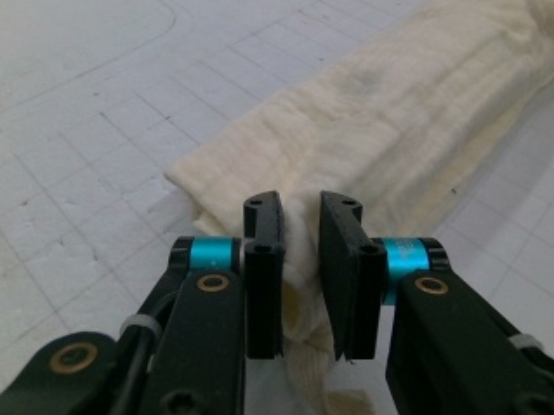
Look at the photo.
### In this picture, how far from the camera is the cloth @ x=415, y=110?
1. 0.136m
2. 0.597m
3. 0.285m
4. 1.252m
1

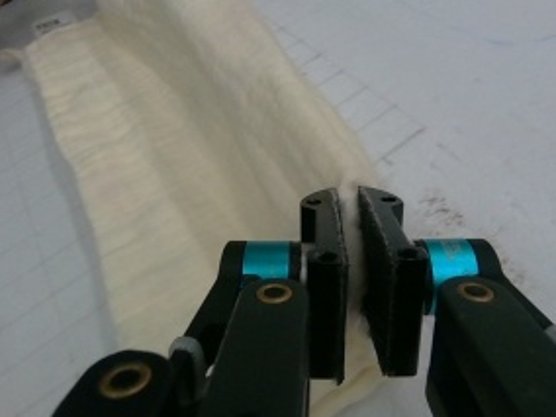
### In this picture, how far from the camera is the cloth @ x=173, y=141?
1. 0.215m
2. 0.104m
1

